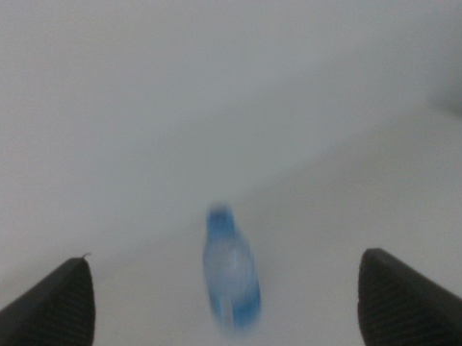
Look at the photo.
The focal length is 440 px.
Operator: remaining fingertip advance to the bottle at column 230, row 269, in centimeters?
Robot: 32.3 centimetres
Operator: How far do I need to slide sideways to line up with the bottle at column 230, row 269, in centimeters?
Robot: Right: 1.6 centimetres
